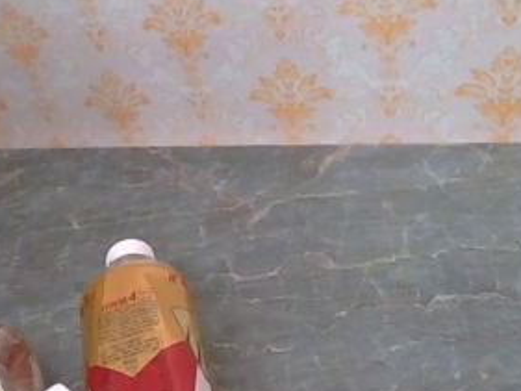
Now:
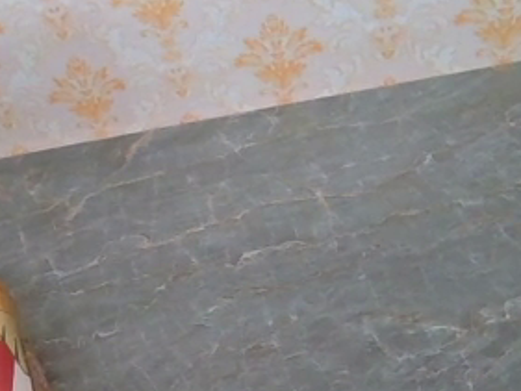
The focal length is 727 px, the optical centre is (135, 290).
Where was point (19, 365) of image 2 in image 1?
[201, 371]
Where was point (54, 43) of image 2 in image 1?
[269, 42]
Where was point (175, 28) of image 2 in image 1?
[400, 46]
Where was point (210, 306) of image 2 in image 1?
[393, 344]
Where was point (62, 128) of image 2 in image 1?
[255, 127]
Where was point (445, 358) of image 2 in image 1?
out of view
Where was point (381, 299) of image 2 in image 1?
out of view
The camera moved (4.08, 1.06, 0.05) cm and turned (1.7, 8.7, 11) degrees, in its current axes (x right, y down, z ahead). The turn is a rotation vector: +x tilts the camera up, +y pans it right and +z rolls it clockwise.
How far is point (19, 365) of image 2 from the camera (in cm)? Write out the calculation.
Match in image 1: (201, 371)
Lens distortion: small
Without the rotation = (201, 371) rotated by (-1.7, -8.7, -11) degrees = (107, 389)
Disparity in x = 107 − 19 = 88 px
Pixels from centre = 107 − 135 = -28 px
Depth = (focal length × move right − pixels from centre × move ahead) / disparity = (727 × 4.08 − (-28) × 0.05) / 88 = (2966.16 − (-1.4)) / 88 = 2967.56 / 88 = 33.7 cm
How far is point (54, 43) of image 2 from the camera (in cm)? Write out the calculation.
Match in image 1: (269, 42)
Lens distortion: small
Without the rotation = (269, 42) rotated by (-1.7, -8.7, -11) degrees = (111, 58)
Disparity in x = 111 − 54 = 57 px
Pixels from centre = 111 − 135 = -24 px
Depth = (focal length × move right − pixels from centre × move ahead) / disparity = (727 × 4.08 − (-24) × 0.05) / 57 = (2966.16 − (-1.2)) / 57 = 2967.36 / 57 = 52.1 cm
